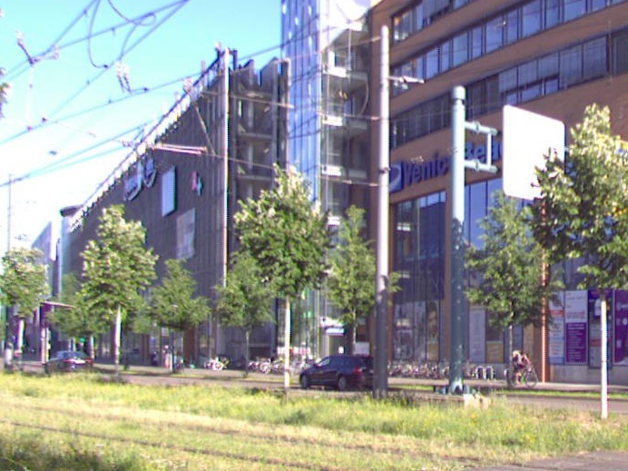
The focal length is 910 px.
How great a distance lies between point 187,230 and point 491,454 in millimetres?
69430

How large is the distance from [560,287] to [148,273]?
15720 mm

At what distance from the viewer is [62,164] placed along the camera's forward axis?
27.0 meters

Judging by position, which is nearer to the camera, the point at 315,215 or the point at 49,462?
the point at 49,462

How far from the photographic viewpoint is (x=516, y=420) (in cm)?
1794

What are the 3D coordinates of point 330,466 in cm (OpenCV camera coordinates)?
(25, 330, 1335)

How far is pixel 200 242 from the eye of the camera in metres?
77.7

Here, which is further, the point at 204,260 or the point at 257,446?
the point at 204,260

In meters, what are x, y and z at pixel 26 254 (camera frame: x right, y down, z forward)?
(-12.62, 1.00, 44.76)

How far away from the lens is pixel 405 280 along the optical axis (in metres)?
55.0

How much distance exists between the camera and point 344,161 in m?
64.5

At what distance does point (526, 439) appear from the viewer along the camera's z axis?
48.2 ft

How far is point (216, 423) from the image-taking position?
20.4 meters

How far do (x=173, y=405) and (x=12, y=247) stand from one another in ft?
79.1

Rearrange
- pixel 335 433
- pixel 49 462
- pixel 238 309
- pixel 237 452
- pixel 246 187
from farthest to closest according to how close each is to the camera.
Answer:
pixel 246 187
pixel 238 309
pixel 335 433
pixel 237 452
pixel 49 462

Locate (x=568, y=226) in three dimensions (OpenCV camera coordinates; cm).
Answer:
(495, -21, 1720)

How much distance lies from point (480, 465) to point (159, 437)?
25.4 feet

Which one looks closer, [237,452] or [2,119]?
[2,119]

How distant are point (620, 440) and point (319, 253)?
13515mm

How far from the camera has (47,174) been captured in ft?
76.1

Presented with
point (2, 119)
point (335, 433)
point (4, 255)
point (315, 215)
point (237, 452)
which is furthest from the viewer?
point (4, 255)

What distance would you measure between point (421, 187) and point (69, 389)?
25235 millimetres

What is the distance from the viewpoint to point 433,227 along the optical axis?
5870 centimetres
